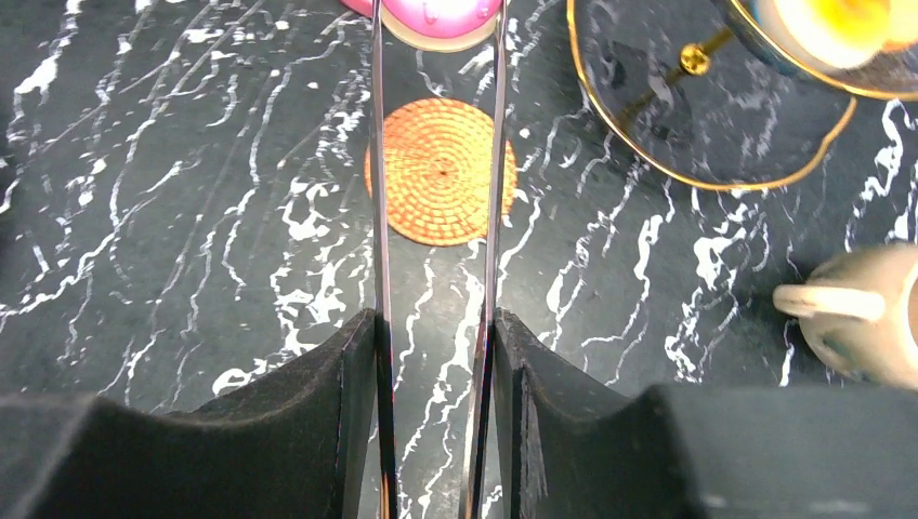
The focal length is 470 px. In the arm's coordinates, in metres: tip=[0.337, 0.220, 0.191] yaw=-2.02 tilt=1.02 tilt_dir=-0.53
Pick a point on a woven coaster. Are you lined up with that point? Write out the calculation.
Woven coaster: pixel (437, 130)
Where the gripper would land if it went straight down: (411, 326)
Gap right in the image: about 0.017 m
Gap up in the image: about 0.138 m
Image right, in the arm's axes = (cos(yaw), sin(yaw)) = (cos(-2.02), sin(-2.02)) = (-0.434, -0.901)
Image up, in the arm's axes = (-sin(yaw), cos(yaw)) = (0.901, -0.434)
Move = gap right * image right + gap up * image up = 0.017 * (-0.434, -0.901) + 0.138 * (0.901, -0.434) = (0.117, -0.075) m
New position = tip + move = (0.337, 0.220) + (0.117, -0.075) = (0.454, 0.145) m
Length of the move = sqrt(0.117^2 + (-0.075)^2) = 0.139 m
Lined up (within 0.02 m)? 0.139 >= 0.02, so no
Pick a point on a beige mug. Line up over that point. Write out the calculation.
Beige mug: pixel (852, 305)
Where the gripper would land if it went straight down: (411, 326)
Gap right in the image: about 0.272 m
Gap up in the image: about 0.011 m
Image right, in the arm's axes = (cos(yaw), sin(yaw)) = (cos(-2.02), sin(-2.02)) = (-0.434, -0.901)
Image up, in the arm's axes = (-sin(yaw), cos(yaw)) = (0.901, -0.434)
Move = gap right * image right + gap up * image up = 0.272 * (-0.434, -0.901) + 0.011 * (0.901, -0.434) = (-0.108, -0.250) m
New position = tip + move = (0.337, 0.220) + (-0.108, -0.250) = (0.229, -0.030) m
Length of the move = sqrt((-0.108)^2 + (-0.250)^2) = 0.272 m
Lined up before the move (within 0.02 m)? 0.272 >= 0.02, so no
